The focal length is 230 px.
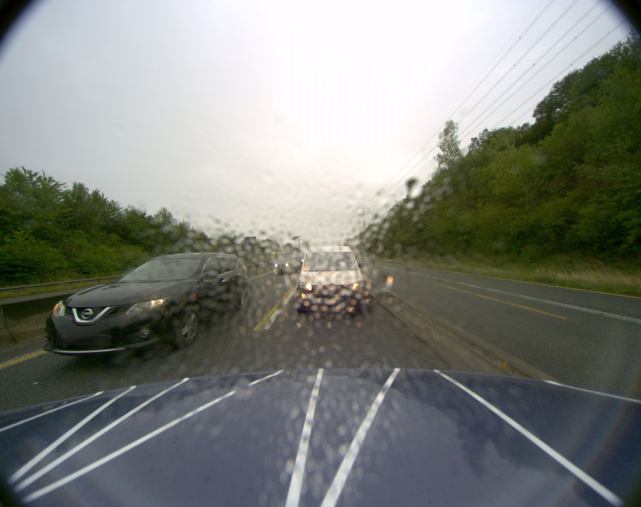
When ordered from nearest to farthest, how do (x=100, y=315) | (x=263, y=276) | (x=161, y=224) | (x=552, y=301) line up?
(x=100, y=315), (x=552, y=301), (x=263, y=276), (x=161, y=224)

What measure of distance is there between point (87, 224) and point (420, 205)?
60.9m

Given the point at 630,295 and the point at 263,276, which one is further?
the point at 263,276

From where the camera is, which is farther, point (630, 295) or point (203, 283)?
point (630, 295)

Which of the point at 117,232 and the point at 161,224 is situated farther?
the point at 161,224

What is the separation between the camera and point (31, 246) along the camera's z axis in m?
21.9

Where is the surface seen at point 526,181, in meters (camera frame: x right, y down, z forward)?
(14.43, -5.21, 15.85)

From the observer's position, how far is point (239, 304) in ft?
20.5

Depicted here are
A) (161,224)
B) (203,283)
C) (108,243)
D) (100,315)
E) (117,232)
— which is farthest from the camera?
(161,224)

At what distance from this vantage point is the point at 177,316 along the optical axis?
11.8 feet

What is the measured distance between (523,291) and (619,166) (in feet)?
28.7

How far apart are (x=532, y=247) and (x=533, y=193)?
3.74 m

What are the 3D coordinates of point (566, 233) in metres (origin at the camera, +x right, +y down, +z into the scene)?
(13.44, -1.24, 12.35)

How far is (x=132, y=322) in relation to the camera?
3.25 meters

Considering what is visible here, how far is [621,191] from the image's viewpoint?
1005 cm

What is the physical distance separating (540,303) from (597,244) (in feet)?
28.4

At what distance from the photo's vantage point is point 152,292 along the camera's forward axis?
398cm

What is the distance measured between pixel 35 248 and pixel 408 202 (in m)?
54.0

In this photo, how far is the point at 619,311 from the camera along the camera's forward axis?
5.56 metres

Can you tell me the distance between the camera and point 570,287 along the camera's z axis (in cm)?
859

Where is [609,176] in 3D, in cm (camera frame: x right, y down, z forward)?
(1296, -358, 1013)

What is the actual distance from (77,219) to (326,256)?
43012 millimetres

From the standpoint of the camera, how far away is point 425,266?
2129 cm
